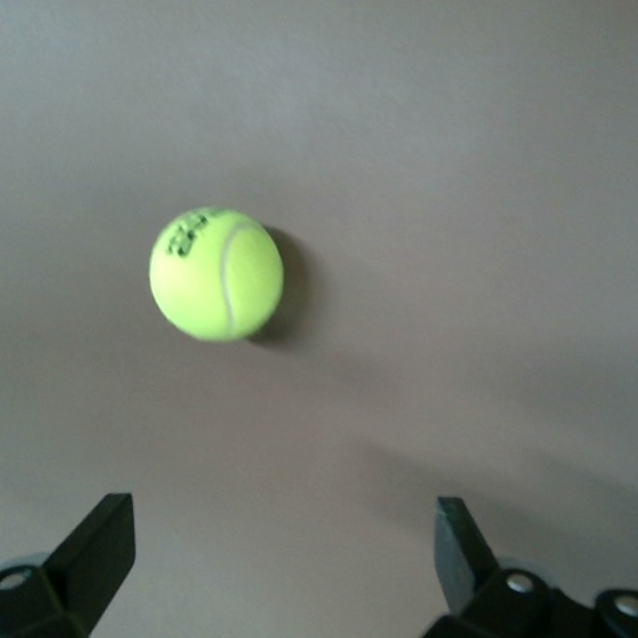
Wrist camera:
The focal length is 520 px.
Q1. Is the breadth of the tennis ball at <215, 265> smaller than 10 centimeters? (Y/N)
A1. Y

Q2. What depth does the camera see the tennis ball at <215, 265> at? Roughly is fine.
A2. 23 centimeters

